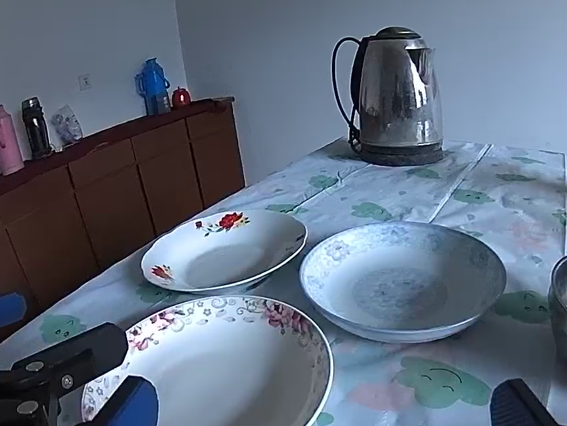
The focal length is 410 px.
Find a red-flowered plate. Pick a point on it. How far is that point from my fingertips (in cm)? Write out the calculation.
Where the fingertips would meet: pixel (325, 376), depth ≈ 12.9 cm
Red-flowered plate: pixel (226, 250), depth ≈ 45.5 cm
Ahead = object depth - fingertip depth = 45.5 - 12.9 = 32.6 cm
Right of the fingertips ≈ -11.1 cm
Down from the fingertips ≈ -5.2 cm
Distance = √(ahead² + right² + down²) = √(32.6² + (-11.1)² + (-5.2)²) = 34.8 cm
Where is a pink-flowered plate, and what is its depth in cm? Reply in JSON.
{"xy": [226, 391], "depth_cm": 26.9}
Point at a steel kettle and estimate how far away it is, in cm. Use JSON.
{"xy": [398, 96], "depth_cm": 66.2}
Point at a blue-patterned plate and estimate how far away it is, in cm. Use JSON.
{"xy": [401, 282], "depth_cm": 36.7}
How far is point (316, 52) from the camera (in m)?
2.016
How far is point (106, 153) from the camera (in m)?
1.783
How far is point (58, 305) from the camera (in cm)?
38.8
